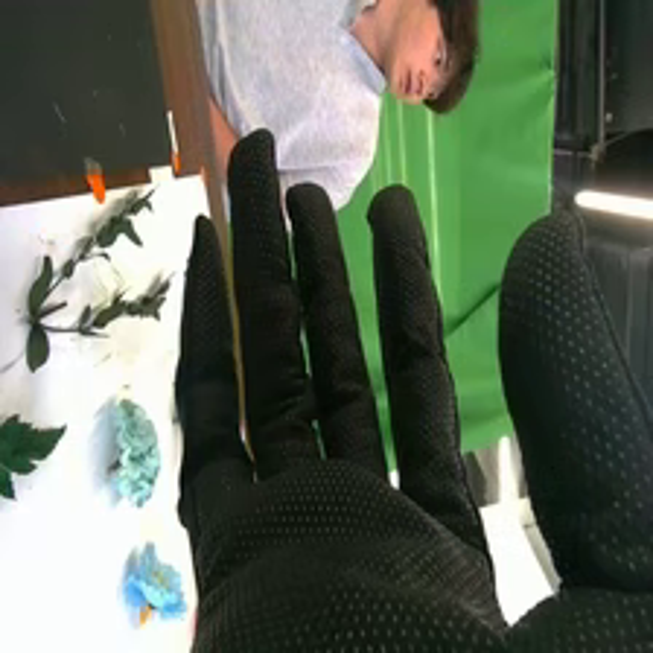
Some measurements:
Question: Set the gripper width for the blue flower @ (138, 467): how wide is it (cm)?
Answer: 2.7 cm

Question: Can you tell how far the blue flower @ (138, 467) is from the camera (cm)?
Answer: 23.4 cm

